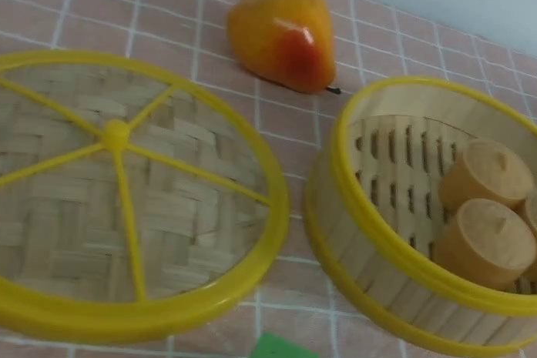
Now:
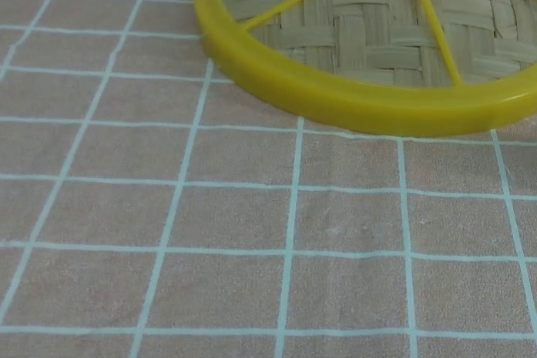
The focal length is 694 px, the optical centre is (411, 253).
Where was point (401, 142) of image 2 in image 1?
[73, 350]
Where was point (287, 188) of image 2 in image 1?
out of view
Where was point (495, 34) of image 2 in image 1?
[193, 241]
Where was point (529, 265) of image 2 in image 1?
out of view
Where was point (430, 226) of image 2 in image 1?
out of view
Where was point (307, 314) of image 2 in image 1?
out of view
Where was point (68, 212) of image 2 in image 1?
out of view
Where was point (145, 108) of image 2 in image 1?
out of view
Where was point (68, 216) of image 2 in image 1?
out of view
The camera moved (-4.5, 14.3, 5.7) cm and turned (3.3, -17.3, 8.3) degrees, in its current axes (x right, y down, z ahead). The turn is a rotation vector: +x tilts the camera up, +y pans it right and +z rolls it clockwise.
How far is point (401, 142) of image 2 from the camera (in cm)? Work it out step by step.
Same point in image 1: (73, 350)
Lens distortion: small
With the camera's turn undone = (73, 350) rotated by (-3.3, 17.3, -8.3) degrees = (321, 411)
Disparity in y = 411 − 142 = 269 px
Pixels from centre = 411 − 253 = 158 px
Depth = (focal length × move down − pixels from centre × move ahead) / disparity = (694 × 14.3 − 158 × 5.7) / 269 = (9924.2 − 900.6) / 269 = 9023.6 / 269 = 33.5 cm
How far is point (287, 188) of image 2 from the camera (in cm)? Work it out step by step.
Same point in image 1: out of view, so can't triangulate
Depth by eye ≈ 30.5 cm
